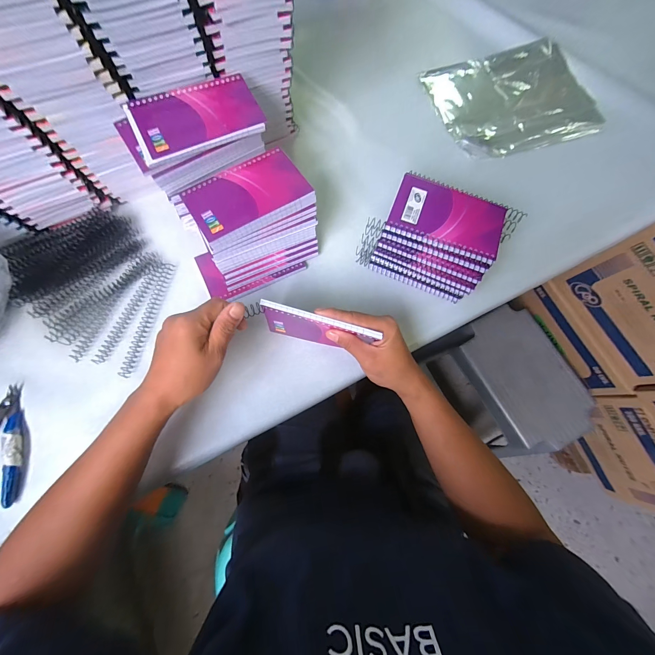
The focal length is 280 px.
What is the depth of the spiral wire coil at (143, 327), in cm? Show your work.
Opposite edges: (165, 266), (127, 377)
Physical size ≈ 15.2 cm
Size in the image = √((165 − 127)² + (377 − 266)²) = 117 px
Distance from the camera = focal length × physical size / size in the image = 280 × 15.2 / 117 = 36.4 cm
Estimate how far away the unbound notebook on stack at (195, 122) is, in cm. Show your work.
Opposite edges: (136, 137), (254, 97)
Physical size ≈ 13.8 cm
Size in the image = √((254 − 136)² + (137 − 97)²) = 125 px
Distance from the camera = focal length × physical size / size in the image = 280 × 13.8 / 125 = 30.9 cm
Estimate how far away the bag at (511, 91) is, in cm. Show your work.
Opposite edges: (419, 78), (603, 123)
Physical size ≈ 32.4 cm
Size in the image = √((603 − 419)² + (123 − 78)²) = 189 px
Distance from the camera = focal length × physical size / size in the image = 280 × 32.4 / 189 = 48.0 cm
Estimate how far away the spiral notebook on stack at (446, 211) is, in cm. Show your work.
Opposite edges: (395, 197), (502, 236)
Physical size ≈ 13.6 cm
Size in the image = √((502 − 395)² + (236 − 197)²) = 114 px
Distance from the camera = focal length × physical size / size in the image = 280 × 13.6 / 114 = 33.4 cm
